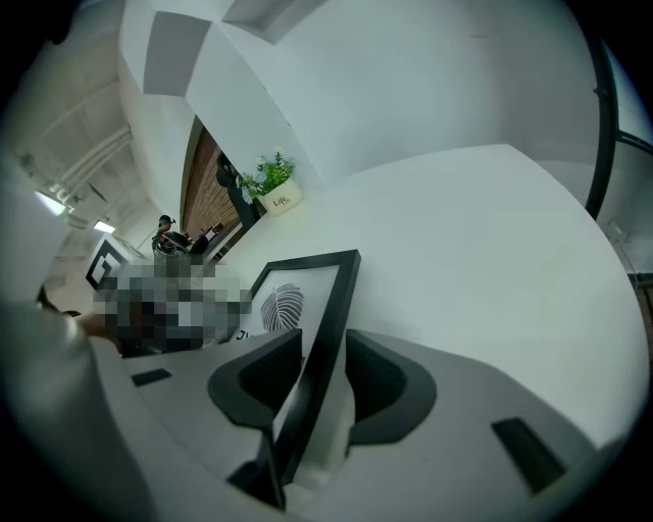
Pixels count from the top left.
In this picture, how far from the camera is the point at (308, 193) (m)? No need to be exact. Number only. 0.49
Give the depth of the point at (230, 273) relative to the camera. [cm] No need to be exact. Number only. 35
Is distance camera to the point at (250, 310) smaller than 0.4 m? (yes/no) Yes.
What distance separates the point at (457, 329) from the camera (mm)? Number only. 78
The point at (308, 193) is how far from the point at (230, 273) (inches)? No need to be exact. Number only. 14
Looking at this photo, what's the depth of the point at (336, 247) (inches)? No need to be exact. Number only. 8
